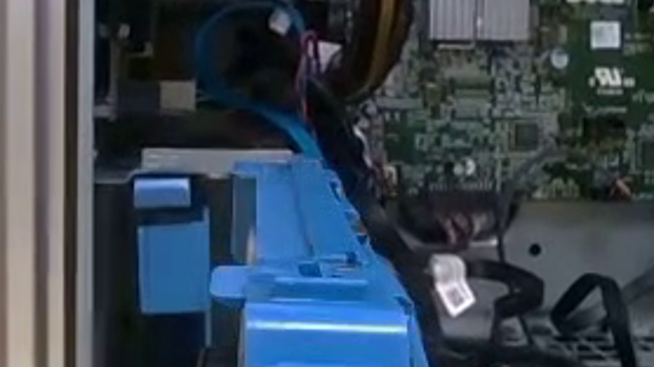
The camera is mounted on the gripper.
I'd like the real length of the blue bracket @ 172,238, please. No need to be exact. Tell me briefly. around 4 centimetres
Width of the blue bracket @ 172,238 please. No need to be exact. Tell me briefly. Probably around 2 centimetres.
Tell me the distance between the camera and the blue bracket @ 172,238. No need to be exact. Tell me briefly. Maybe 27 centimetres.
